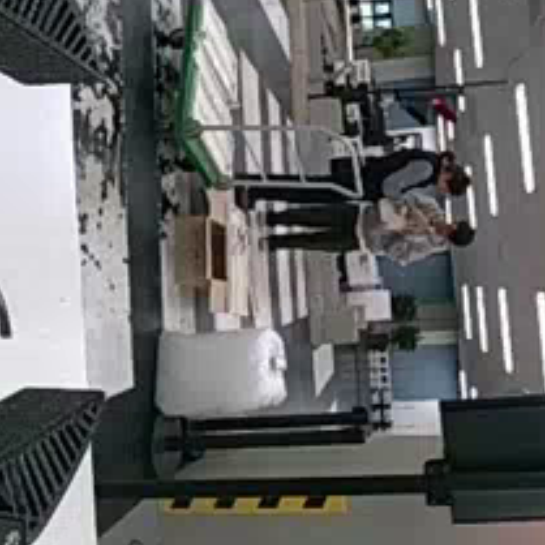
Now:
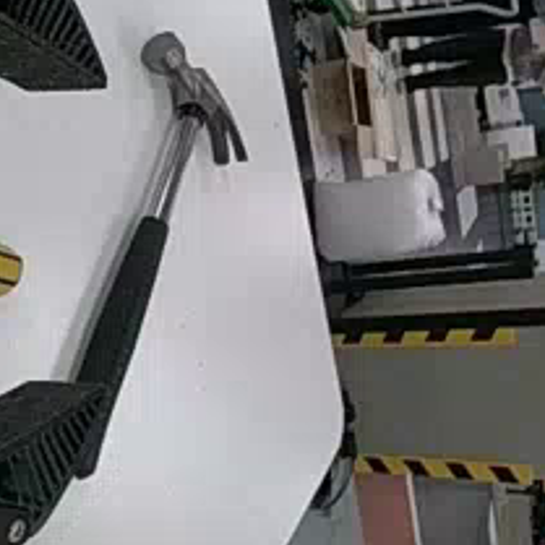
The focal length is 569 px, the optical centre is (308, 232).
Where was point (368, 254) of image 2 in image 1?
[207, 410]
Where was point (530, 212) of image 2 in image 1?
[386, 372]
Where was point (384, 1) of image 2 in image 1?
[255, 166]
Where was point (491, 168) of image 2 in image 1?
[346, 328]
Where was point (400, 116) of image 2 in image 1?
[260, 272]
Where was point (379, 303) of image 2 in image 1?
[213, 464]
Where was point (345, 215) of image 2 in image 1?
[188, 368]
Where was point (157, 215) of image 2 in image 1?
out of view
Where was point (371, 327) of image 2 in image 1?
[201, 491]
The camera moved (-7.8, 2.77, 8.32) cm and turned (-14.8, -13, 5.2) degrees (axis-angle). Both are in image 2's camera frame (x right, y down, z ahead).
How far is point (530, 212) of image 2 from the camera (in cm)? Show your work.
In image 1: (386, 372)
Lens distortion: small
Corrected for the turn = (386, 372) rotated by (14.8, 13, -5.2) degrees = (527, 212)
Shift in x = 527 - 530 = -3 px, too small to triangulate
Estimated depth ~ 1293.5 cm
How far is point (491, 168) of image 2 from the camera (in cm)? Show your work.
In image 1: (346, 328)
Lens distortion: small
Corrected for the turn = (346, 328) rotated by (14.8, 13, -5.2) degrees = (482, 170)
Shift in x = 482 - 491 = -9 px, too small to triangulate
Estimated depth ~ 638.5 cm
